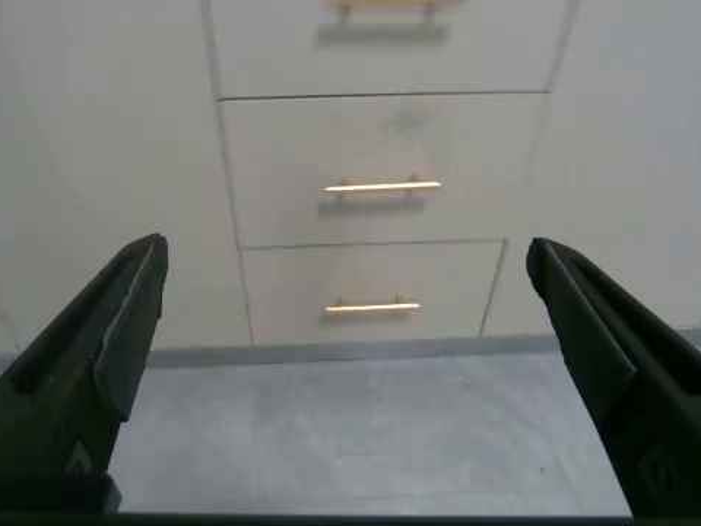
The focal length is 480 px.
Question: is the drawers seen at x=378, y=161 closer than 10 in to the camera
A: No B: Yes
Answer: A

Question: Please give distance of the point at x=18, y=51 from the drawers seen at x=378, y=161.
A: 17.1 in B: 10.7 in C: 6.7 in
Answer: A

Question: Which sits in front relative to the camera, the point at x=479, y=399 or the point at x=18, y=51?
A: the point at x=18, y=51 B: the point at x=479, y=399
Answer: A

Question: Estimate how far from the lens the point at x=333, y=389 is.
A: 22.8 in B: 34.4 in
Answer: B

